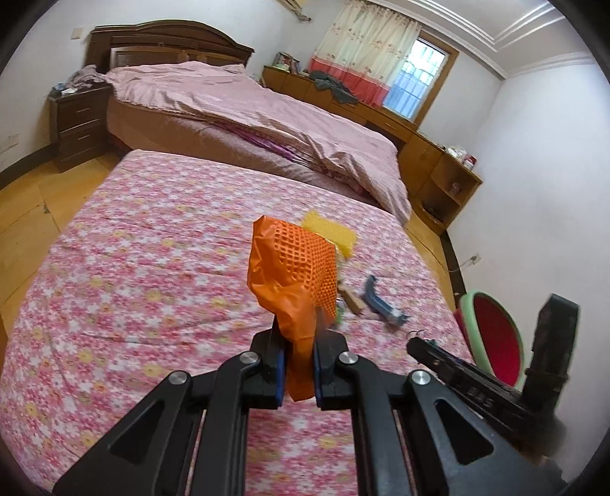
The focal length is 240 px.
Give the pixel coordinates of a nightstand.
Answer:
[76, 125]

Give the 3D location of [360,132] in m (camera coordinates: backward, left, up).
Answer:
(-1.602, -0.446, 0.922)

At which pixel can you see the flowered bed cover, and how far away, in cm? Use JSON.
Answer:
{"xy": [153, 248], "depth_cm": 20.6}

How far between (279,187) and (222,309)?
0.257m

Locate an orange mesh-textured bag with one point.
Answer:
(295, 266)

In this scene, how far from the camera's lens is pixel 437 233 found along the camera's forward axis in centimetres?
229.1

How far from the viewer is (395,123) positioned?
252.1cm

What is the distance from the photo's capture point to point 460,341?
0.918ft

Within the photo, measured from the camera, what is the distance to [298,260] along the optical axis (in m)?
0.100

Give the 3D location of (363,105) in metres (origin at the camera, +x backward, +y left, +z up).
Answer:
(-2.534, -0.800, 1.908)

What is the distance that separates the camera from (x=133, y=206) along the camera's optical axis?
232mm

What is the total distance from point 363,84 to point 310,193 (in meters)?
3.216

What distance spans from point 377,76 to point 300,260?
11.611 ft

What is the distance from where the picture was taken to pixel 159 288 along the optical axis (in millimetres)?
181

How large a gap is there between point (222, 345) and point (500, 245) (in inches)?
71.78

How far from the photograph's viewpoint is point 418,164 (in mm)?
2544

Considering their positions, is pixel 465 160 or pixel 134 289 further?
pixel 465 160

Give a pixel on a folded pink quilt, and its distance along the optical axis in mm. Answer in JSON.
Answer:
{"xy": [248, 111], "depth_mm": 895}

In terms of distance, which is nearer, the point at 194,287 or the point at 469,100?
the point at 194,287

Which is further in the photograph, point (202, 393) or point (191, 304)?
point (191, 304)

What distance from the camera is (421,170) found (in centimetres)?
254.2
